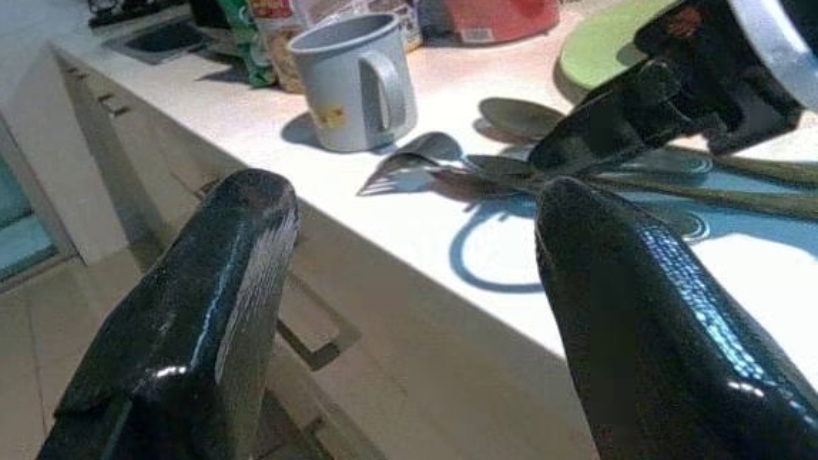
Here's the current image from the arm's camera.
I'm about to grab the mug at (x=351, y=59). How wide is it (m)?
Roughly 0.074 metres.
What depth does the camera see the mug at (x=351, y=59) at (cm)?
The mug at (x=351, y=59) sits about 38.0 centimetres away.
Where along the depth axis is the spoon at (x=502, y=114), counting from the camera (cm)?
Depth: 38.5 centimetres.
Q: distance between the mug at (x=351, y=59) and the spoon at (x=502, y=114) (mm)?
Somewhere around 107 millimetres.
